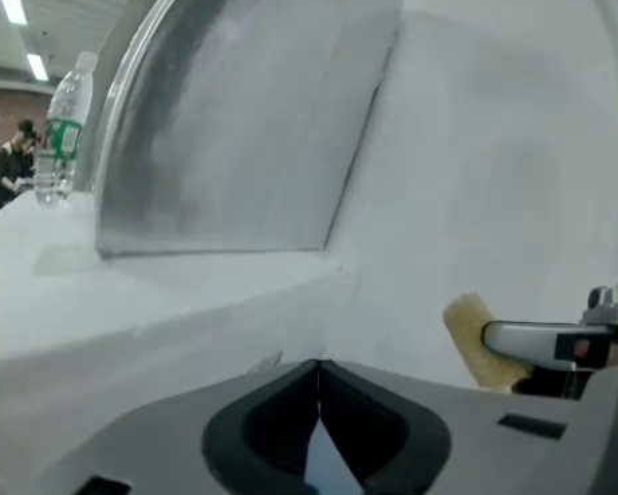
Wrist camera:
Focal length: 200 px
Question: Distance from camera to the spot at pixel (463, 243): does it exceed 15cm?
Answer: Yes

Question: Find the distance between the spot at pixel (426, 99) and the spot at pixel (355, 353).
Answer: 54.1cm

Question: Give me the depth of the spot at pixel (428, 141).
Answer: 32.7cm

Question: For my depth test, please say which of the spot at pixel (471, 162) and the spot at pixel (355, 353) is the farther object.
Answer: The spot at pixel (355, 353)

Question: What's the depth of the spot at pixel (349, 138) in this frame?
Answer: 33.8cm

